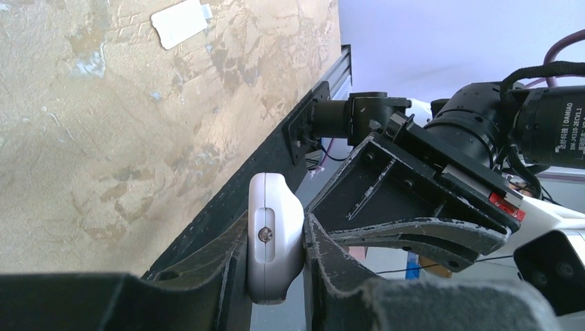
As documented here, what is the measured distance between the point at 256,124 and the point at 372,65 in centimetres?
46.3

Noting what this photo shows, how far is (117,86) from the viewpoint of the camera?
0.610 ft

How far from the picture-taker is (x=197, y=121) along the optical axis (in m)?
0.255

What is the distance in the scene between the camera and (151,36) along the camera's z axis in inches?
8.08

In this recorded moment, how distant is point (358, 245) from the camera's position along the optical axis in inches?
7.25

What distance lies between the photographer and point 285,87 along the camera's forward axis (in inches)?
16.11

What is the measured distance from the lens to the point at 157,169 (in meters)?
0.221

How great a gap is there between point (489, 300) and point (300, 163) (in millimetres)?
450

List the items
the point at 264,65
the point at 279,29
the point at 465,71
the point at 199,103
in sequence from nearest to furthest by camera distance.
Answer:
the point at 199,103
the point at 264,65
the point at 279,29
the point at 465,71

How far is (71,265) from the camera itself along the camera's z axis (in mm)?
169

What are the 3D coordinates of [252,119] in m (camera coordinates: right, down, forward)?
(-0.051, -0.055, 0.339)

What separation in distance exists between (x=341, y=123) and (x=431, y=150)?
0.284 m

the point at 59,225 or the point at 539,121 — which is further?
the point at 539,121

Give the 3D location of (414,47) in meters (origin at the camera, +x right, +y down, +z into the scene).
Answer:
(0.260, -0.265, 0.649)

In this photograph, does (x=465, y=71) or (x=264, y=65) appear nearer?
(x=264, y=65)

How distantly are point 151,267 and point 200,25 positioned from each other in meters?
0.200

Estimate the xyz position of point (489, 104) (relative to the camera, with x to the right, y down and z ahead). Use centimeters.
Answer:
(14.6, -4.8, 22.3)

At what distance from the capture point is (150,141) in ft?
0.695

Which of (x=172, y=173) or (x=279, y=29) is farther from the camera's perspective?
(x=279, y=29)

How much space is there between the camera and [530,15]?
54.5 centimetres

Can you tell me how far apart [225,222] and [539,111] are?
0.282 m

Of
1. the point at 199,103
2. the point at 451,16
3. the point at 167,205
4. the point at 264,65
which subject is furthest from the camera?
the point at 451,16
